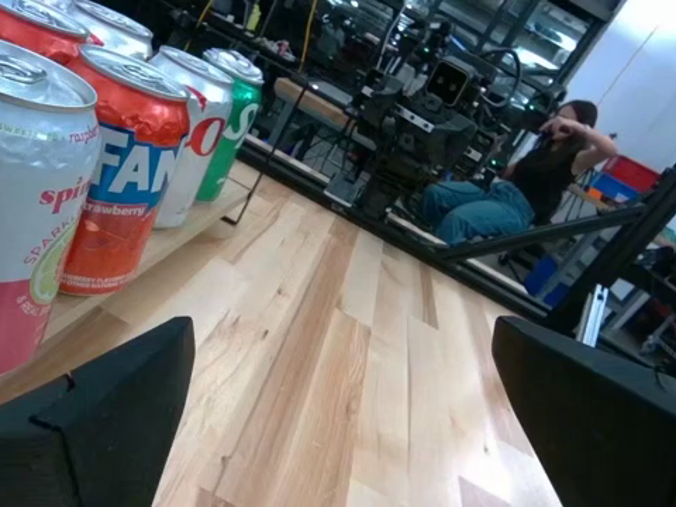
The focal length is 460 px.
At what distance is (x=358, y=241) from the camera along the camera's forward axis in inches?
29.46

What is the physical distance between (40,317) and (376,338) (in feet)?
1.179

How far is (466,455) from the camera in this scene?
0.412 meters

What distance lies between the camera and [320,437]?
0.341m

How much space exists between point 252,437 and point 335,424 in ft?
0.256

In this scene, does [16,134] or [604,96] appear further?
[604,96]

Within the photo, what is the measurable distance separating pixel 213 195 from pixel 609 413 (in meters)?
0.419

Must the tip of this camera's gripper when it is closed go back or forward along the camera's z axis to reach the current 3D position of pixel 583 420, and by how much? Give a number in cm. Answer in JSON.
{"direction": "back", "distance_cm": 2.9}

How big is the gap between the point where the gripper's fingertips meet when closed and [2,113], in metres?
0.128

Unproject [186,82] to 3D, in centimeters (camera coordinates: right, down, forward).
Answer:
(-10.3, -11.6, 30.2)

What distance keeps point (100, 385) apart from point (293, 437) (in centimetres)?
28.4

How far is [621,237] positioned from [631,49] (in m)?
4.058

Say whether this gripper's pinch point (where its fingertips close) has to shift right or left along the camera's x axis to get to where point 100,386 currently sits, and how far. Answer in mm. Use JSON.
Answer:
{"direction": "left", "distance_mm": 38}

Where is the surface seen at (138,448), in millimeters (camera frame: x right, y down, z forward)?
(-35, 34, 76)

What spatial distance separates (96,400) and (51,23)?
0.798 feet

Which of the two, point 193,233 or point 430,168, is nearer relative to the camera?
point 193,233

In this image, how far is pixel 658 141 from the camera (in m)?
3.901

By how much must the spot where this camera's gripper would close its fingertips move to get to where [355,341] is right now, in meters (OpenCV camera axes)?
(0.016, 0.072, 0.368)

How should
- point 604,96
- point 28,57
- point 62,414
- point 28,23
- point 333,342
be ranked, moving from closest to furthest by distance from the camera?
point 62,414, point 28,57, point 28,23, point 333,342, point 604,96

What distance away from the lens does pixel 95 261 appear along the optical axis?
0.251m

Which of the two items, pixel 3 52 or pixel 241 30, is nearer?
pixel 3 52

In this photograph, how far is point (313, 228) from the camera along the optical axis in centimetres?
68.9

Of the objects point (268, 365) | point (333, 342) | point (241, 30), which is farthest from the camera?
point (241, 30)

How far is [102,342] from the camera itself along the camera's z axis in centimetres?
30.4

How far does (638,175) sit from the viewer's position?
3.671 meters

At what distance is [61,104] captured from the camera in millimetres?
150

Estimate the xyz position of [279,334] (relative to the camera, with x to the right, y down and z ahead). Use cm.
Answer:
(-5.5, 7.5, 42.1)
